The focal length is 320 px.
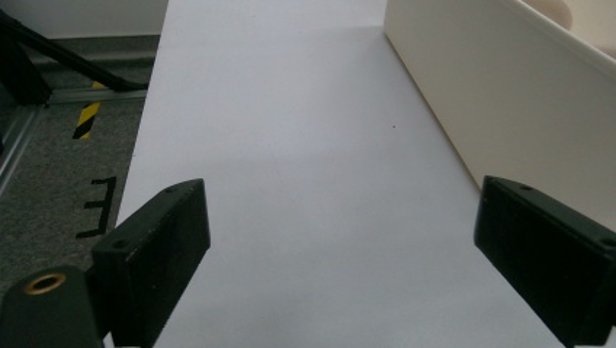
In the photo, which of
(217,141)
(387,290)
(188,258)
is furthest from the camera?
(217,141)

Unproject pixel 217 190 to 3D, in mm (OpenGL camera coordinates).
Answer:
(-51, -9, -178)

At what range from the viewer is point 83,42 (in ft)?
4.088

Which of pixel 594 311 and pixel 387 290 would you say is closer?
pixel 594 311

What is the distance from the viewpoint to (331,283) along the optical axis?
0.480 ft

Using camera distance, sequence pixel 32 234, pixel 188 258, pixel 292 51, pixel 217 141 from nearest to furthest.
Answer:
pixel 188 258 → pixel 217 141 → pixel 292 51 → pixel 32 234

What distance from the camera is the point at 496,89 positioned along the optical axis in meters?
0.157

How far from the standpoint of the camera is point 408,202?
178 millimetres

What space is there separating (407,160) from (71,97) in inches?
49.35

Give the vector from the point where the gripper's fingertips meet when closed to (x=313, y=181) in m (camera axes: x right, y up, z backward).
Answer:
(-0.007, 0.003, -0.071)

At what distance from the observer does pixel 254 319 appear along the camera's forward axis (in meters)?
0.135

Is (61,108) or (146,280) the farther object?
(61,108)

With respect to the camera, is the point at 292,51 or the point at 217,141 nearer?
the point at 217,141

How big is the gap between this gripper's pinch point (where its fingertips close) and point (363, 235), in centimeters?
5.9

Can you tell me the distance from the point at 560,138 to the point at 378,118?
0.114 m

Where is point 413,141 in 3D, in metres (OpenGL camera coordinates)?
(0.070, 0.022, -0.210)

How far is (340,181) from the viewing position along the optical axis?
0.610 feet

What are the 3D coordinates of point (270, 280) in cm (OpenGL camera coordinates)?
(-1.7, -4.9, -14.6)

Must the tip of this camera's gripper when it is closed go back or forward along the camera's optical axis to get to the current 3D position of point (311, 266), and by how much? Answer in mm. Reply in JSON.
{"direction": "forward", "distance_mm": 38}

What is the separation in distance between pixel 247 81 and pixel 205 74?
3.5 centimetres

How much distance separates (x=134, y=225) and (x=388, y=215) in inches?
5.17

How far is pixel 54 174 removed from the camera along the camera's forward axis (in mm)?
860

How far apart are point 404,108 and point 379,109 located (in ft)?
0.063

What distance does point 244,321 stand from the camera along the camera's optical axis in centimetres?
13.4

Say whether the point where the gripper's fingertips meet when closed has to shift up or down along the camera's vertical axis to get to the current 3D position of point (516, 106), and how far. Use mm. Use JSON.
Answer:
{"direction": "up", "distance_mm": 39}

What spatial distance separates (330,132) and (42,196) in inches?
36.75

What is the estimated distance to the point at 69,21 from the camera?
1185mm
